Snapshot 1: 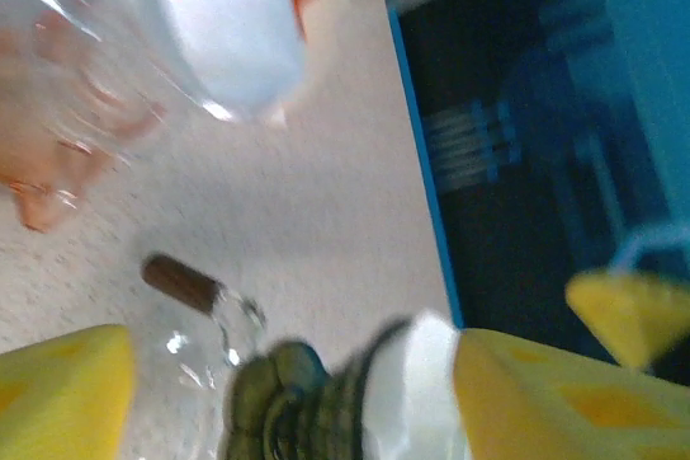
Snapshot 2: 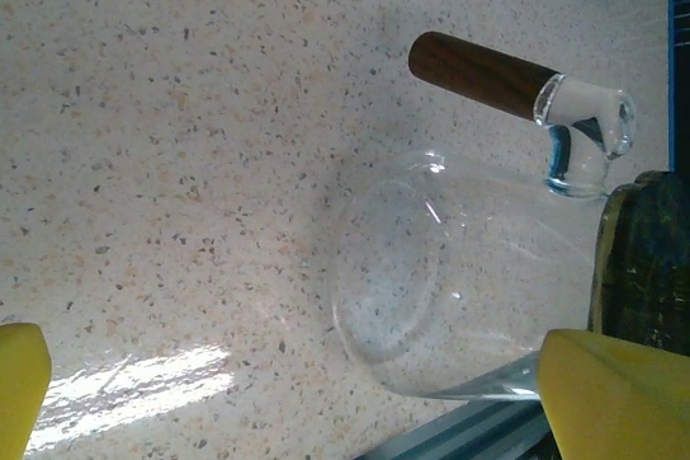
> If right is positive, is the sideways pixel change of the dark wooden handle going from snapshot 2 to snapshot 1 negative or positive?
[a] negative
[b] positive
[a] negative
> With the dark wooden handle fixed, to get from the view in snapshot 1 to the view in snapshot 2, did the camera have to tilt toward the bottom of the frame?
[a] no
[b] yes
[b] yes
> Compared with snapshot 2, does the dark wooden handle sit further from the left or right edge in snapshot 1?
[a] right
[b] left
[a] right
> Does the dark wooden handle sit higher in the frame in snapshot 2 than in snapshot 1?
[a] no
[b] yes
[b] yes
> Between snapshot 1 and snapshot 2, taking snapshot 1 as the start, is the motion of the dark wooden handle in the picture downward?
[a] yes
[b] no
[b] no
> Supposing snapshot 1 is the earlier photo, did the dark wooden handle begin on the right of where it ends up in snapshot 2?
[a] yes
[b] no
[b] no
